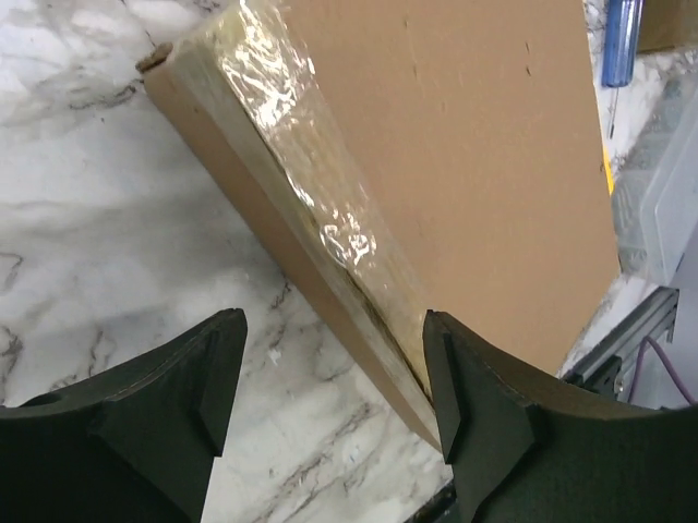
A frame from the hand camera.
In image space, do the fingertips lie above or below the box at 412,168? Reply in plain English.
The fingertips appear below the box at 412,168 in the photo.

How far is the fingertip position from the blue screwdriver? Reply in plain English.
I'd put it at 0.361 m.

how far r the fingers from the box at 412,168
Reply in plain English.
About 0.061 m straight-line.

